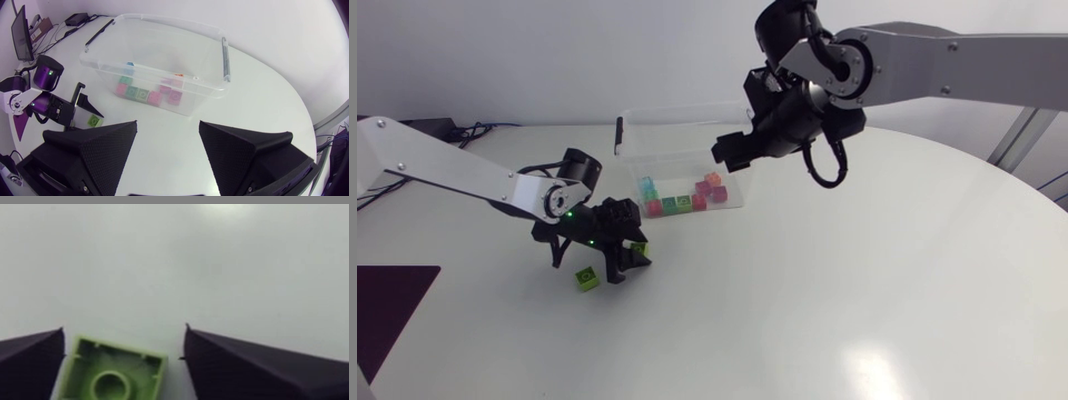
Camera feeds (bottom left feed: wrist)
In this image, the depth of pixel column 194, row 206 is roughly 5.4 inches.
The estimated depth of the green brick near column 108, row 390 from the camera is 4.2 inches.
The distance from the camera to pixel column 259, row 246 is 5.2 inches.
Relative to the camera, pixel column 202, row 336 sits at a depth of 3.7 inches.
The distance from the green brick near column 108, row 390 to pixel column 15, row 290 is 2.6 inches.
Between pixel column 79, row 233 and pixel column 117, row 284, the distance is 1.3 inches.
Along the camera's viewing axis, pixel column 15, row 290 is 5.1 inches out.
